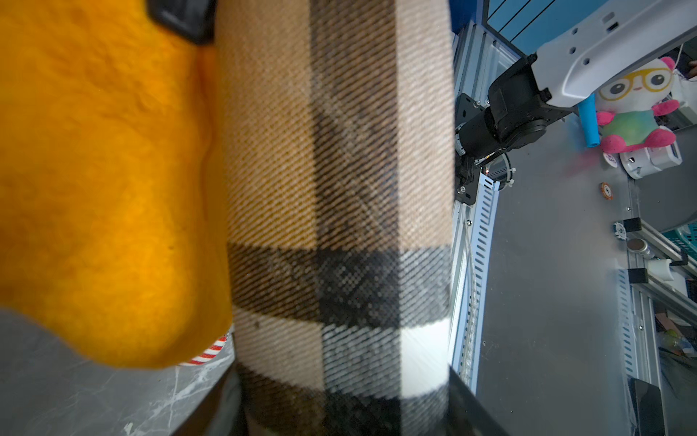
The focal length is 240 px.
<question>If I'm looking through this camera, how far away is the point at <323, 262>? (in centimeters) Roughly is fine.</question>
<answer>6 cm</answer>
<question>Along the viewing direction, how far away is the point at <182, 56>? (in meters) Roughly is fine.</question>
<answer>0.06 m</answer>
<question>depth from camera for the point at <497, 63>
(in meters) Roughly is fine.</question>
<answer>0.54 m</answer>
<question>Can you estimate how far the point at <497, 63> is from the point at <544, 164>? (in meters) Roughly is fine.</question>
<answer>0.23 m</answer>
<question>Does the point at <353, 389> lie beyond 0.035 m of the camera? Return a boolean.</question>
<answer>true</answer>
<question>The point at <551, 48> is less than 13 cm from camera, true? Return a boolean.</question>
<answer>false</answer>
